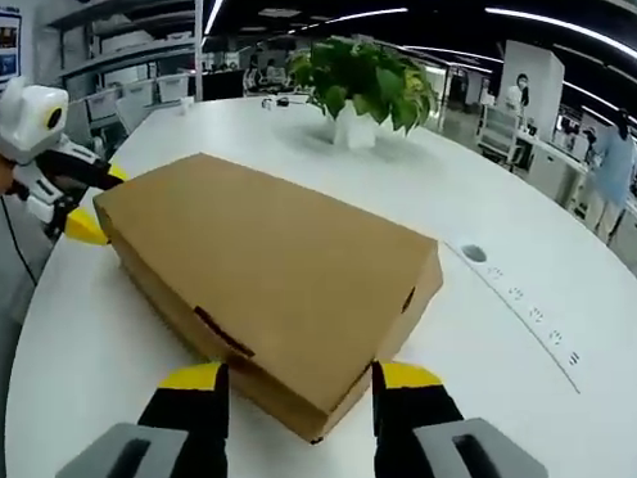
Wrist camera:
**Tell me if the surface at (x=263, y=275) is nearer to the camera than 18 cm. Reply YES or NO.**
YES.

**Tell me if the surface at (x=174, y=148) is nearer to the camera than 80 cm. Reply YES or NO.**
YES.

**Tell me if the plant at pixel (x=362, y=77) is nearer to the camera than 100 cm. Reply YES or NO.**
YES.

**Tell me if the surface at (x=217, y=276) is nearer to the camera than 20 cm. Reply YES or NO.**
YES.

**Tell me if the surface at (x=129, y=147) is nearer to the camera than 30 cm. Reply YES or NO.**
NO.

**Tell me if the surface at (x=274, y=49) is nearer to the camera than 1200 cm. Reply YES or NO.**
YES.

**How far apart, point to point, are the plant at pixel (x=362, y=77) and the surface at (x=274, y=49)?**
Around 658 cm.

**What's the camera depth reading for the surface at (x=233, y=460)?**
Around 13 cm.

